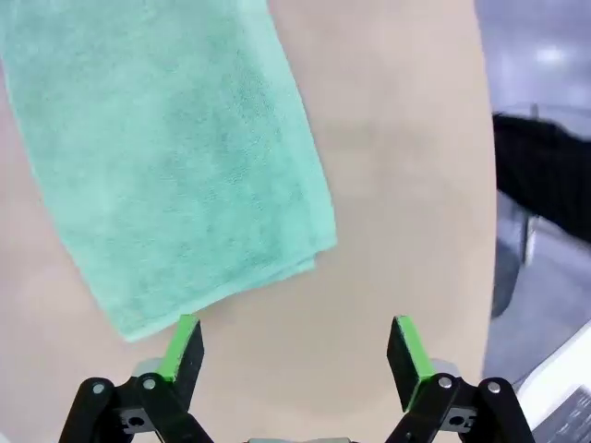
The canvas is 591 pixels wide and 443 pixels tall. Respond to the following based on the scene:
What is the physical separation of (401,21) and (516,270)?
1.11 meters

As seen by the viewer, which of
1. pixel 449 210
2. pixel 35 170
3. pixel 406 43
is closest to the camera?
pixel 35 170

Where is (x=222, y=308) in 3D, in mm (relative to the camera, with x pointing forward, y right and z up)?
(239, -56, -60)

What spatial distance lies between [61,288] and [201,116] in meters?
0.16

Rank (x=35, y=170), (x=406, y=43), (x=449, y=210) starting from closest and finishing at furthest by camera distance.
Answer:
(x=35, y=170)
(x=406, y=43)
(x=449, y=210)

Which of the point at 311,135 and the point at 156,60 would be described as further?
the point at 311,135

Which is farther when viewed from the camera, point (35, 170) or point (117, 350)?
point (117, 350)

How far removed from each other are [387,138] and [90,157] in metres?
0.21

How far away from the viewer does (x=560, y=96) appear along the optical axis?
1.39 metres

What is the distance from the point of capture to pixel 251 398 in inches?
10.71

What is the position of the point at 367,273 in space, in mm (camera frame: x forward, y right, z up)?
(263, 57, -36)

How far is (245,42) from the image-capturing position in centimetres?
18.8

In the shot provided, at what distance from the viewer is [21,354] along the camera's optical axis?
0.669 ft

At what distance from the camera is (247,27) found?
0.605 feet

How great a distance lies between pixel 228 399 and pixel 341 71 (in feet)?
0.92

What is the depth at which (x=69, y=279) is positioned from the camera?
7.94 inches

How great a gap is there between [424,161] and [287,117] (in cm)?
11.4

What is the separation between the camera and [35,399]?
8.59 inches

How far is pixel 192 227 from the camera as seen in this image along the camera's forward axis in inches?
8.49

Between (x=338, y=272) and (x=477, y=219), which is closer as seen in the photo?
(x=338, y=272)

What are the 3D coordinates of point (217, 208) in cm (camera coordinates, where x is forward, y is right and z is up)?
(21.6, -5.2, 1.4)

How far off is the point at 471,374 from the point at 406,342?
0.34 meters

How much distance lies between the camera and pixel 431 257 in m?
0.28
